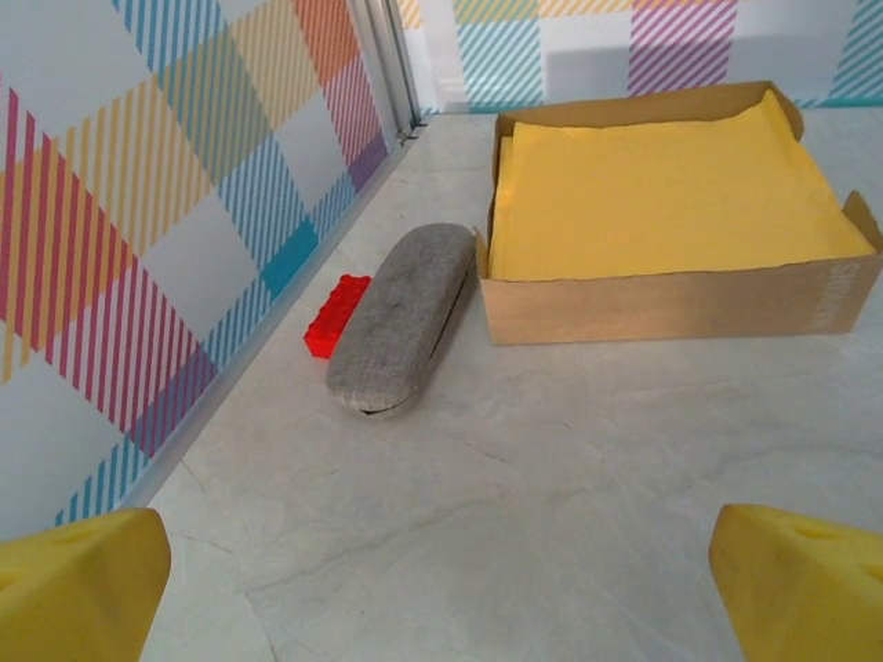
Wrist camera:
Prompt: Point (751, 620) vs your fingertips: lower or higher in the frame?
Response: lower

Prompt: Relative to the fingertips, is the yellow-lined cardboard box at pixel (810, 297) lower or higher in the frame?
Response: higher

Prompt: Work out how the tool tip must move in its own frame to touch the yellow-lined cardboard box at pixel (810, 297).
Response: right 0.201 metres, then down 0.036 metres, then forward 0.197 metres

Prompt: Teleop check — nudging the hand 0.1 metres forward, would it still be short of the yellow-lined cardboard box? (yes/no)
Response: yes

